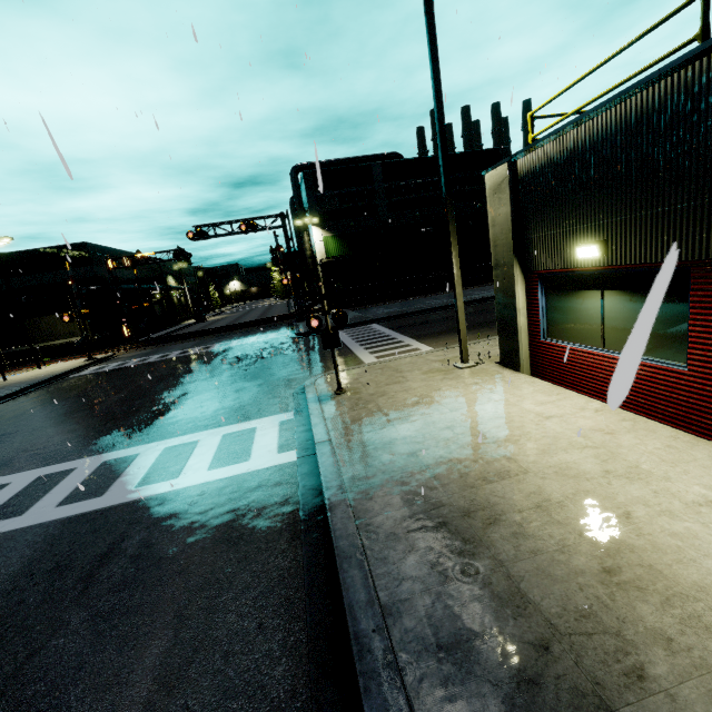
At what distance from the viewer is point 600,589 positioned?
124 inches

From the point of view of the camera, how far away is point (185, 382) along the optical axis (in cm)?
1570

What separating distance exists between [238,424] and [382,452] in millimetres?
4844

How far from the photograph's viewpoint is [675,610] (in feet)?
9.45

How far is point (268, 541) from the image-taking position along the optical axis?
16.0 feet

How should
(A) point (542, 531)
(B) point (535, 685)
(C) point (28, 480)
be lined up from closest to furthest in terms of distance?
(B) point (535, 685)
(A) point (542, 531)
(C) point (28, 480)

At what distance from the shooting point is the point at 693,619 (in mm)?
2795

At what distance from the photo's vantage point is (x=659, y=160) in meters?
5.02

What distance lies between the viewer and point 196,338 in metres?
32.0

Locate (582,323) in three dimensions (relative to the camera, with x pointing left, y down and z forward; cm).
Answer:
(-451, -65, 710)

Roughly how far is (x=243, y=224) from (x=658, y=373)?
1149 inches

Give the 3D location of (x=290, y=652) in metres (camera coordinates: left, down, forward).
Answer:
(0.61, 2.78, 3.34)

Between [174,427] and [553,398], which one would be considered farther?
[174,427]

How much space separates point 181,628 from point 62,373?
26.4m

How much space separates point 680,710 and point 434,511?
2487 mm

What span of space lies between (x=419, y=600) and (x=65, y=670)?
11.8 feet

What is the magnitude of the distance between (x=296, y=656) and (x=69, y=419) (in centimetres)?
1356

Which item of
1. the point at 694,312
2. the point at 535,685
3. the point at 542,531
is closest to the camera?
the point at 535,685

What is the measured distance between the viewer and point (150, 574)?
4.62 m

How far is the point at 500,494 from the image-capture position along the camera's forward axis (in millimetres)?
4602

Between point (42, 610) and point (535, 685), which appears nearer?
point (535, 685)

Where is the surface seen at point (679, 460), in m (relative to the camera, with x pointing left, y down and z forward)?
(-4.24, 1.37, 4.68)

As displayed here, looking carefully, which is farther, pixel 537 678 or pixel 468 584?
pixel 468 584
